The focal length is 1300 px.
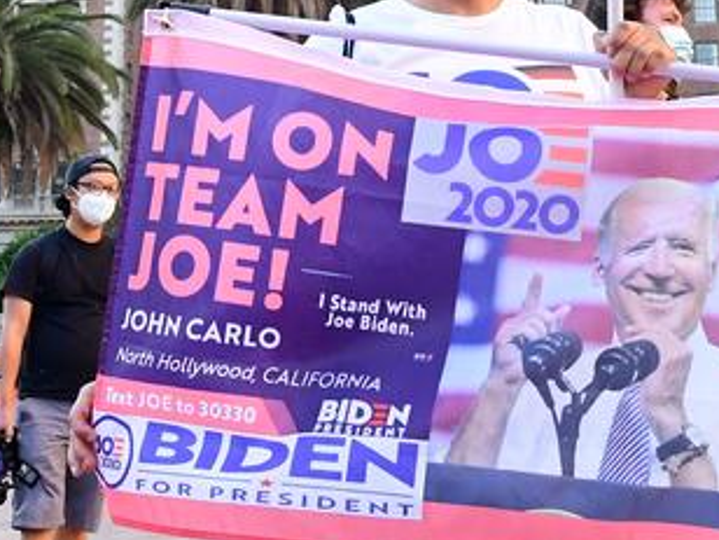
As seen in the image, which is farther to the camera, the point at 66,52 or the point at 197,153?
the point at 66,52

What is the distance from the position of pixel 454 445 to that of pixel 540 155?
543mm

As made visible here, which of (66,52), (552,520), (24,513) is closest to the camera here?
(552,520)

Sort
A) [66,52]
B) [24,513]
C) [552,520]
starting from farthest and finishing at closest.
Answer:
[66,52], [24,513], [552,520]

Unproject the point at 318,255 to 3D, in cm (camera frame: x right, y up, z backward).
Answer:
(-7, 2, -230)

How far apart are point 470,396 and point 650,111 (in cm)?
61

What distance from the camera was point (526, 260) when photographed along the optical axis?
2.32m

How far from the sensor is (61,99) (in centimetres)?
3370

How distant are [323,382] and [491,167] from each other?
49 centimetres

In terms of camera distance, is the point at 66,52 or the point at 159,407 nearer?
the point at 159,407

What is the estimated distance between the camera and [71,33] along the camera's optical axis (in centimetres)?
3426

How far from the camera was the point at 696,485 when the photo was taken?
7.40ft

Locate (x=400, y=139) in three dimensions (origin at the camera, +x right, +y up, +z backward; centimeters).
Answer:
(7, 24, -235)

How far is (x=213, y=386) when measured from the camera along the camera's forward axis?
7.46 ft

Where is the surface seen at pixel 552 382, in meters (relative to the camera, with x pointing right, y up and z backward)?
(0.34, -0.20, -2.28)

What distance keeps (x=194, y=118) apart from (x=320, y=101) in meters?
0.23

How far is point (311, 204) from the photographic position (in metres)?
2.32

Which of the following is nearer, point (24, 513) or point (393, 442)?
point (393, 442)

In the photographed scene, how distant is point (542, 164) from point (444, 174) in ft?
0.58

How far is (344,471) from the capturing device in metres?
2.25

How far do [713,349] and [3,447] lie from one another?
408 cm

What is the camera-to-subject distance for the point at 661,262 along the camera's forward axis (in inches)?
91.4

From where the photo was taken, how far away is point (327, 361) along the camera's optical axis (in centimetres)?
228
